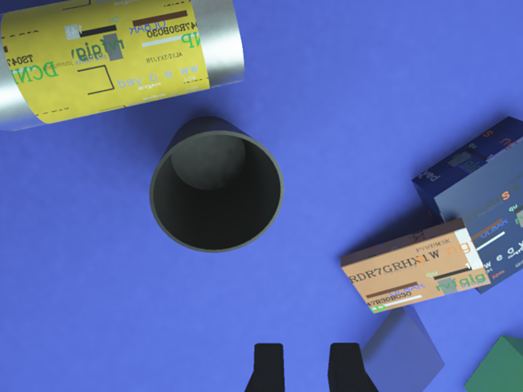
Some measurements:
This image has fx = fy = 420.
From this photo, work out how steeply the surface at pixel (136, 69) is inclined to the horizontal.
14°

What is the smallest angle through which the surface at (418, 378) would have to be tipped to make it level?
90°

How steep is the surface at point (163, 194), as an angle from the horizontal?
81°

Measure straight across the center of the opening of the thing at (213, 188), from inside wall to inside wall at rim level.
2.1 in

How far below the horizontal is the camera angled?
62°

